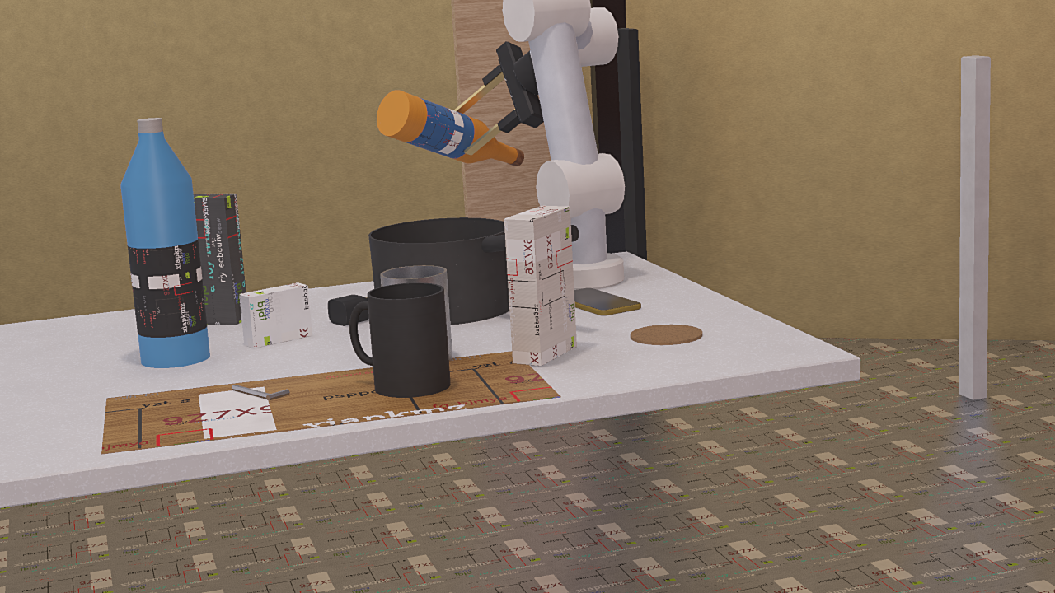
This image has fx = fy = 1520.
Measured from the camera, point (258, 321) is 2.00m away.
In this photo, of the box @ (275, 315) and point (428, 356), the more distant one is the box @ (275, 315).
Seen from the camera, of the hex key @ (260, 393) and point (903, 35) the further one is point (903, 35).
